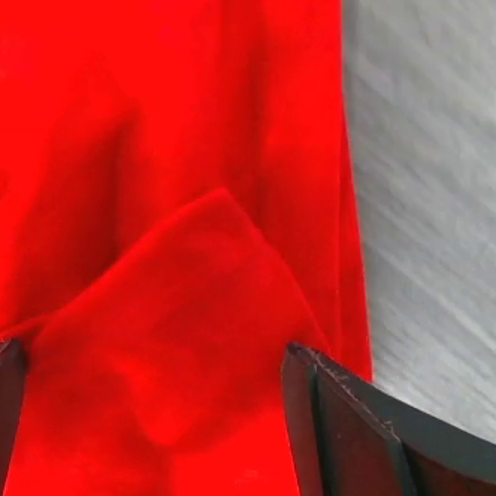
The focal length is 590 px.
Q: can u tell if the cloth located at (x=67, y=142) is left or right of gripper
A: left
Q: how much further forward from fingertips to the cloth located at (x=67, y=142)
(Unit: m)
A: 0.029
